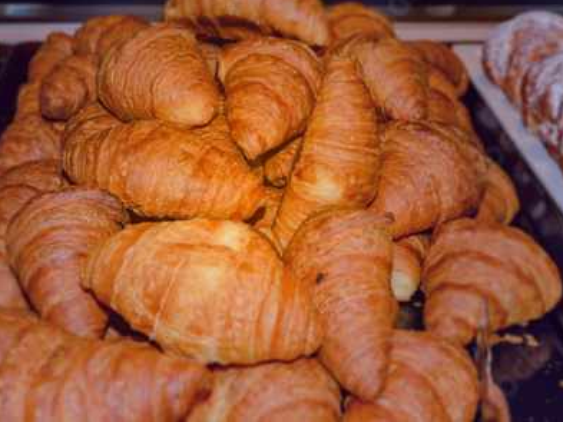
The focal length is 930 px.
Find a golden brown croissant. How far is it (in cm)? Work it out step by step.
Pixel: (205, 291)
Edge pixels: (90, 256), (323, 331)
Size in the image = √((323 − 90)² + (331 − 256)²) = 245 px
Real size ≈ 13.0 cm
Depth = focal length × real size / size in the image = 930 × 13.0 / 245 = 49.3 cm
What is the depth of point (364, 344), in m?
0.51
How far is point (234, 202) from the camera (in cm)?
54.0
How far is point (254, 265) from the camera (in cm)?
49.9
